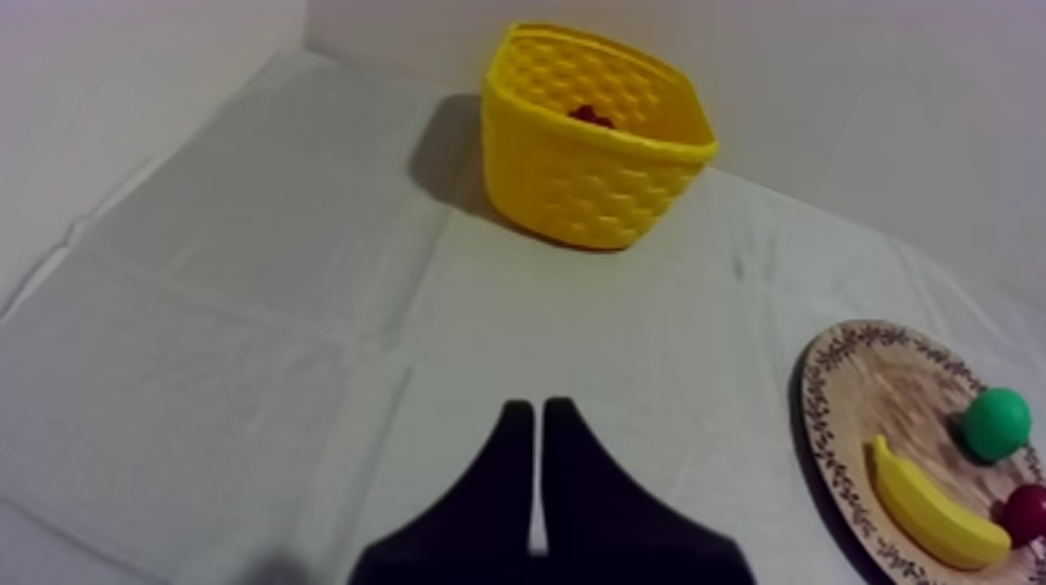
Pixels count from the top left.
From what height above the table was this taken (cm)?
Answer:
28.4
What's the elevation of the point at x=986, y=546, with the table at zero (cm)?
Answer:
3.4
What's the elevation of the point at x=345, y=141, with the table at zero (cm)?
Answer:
0.0
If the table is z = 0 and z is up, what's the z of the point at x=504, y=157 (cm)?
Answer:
6.1
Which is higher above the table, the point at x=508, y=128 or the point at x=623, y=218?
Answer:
point at x=508, y=128
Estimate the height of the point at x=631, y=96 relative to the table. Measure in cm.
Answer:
6.9
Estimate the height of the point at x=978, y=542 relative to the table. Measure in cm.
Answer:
3.5
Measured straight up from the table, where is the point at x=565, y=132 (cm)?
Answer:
10.5
